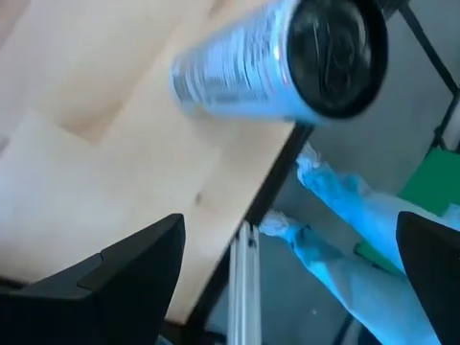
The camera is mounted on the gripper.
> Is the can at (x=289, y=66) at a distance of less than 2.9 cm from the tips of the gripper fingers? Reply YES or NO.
NO
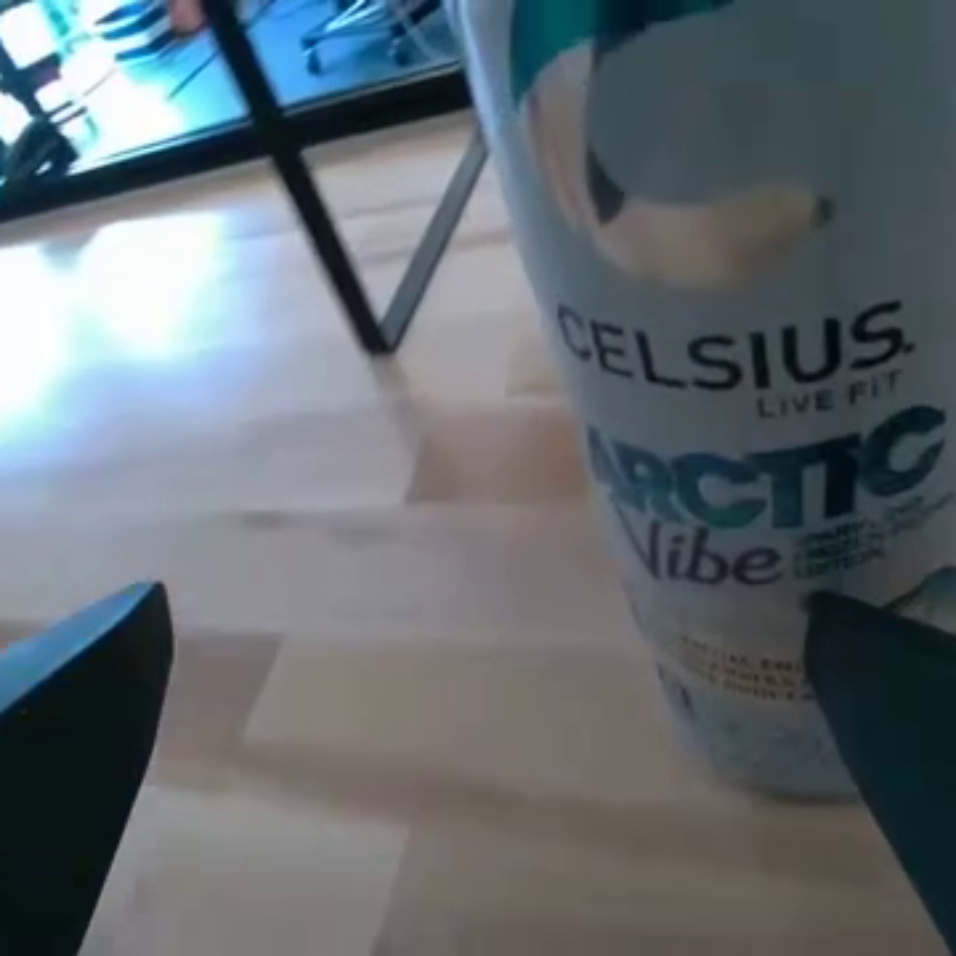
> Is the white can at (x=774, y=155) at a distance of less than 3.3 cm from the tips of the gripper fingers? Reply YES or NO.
NO
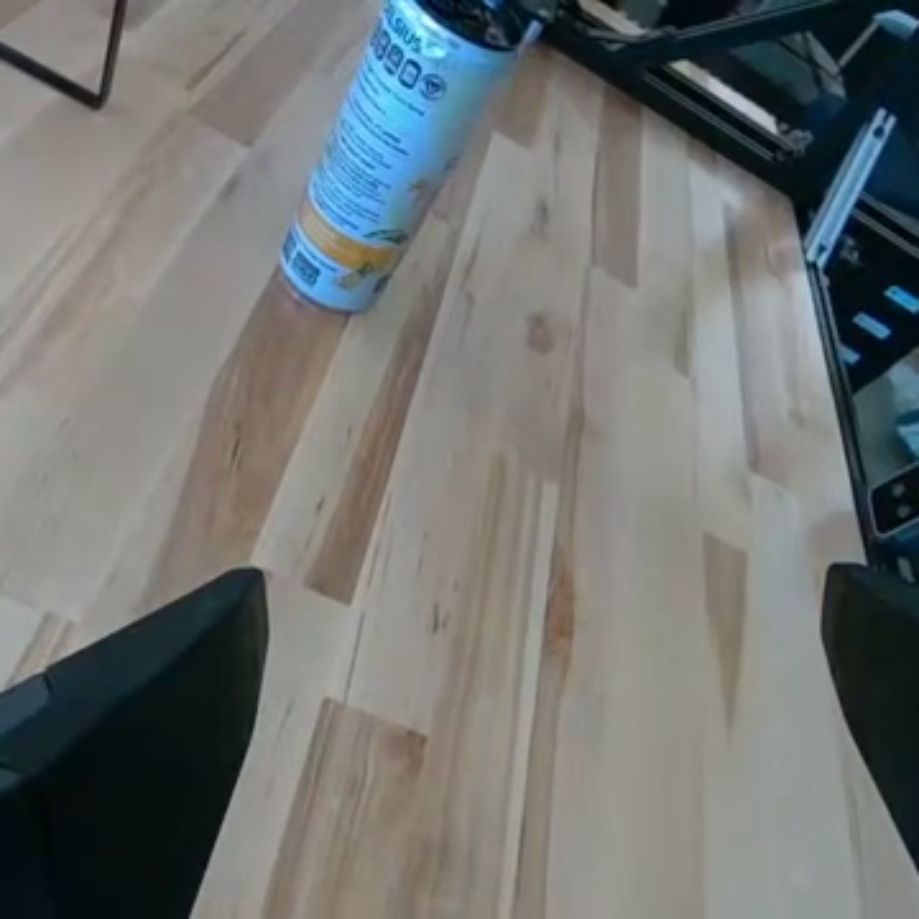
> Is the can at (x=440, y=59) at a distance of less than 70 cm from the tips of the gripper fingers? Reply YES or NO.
YES
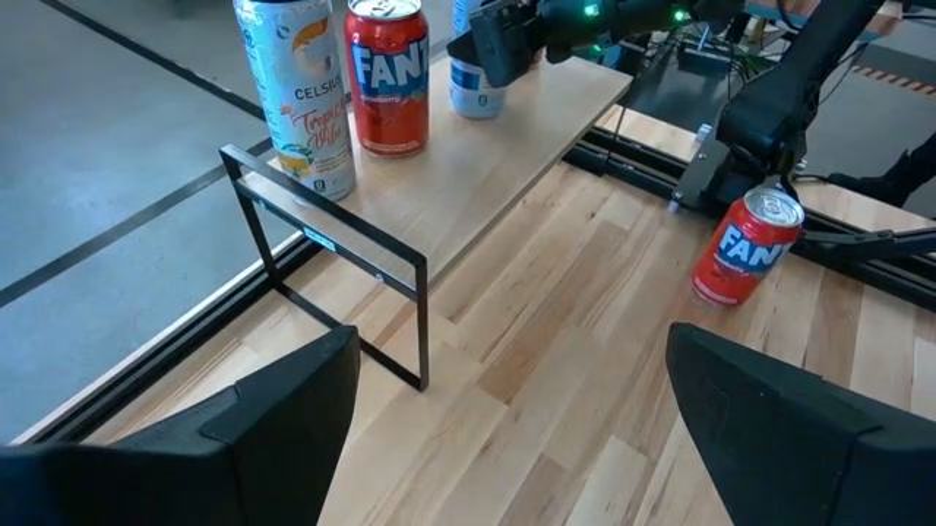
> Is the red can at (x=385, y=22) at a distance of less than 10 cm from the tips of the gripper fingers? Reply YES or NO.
NO
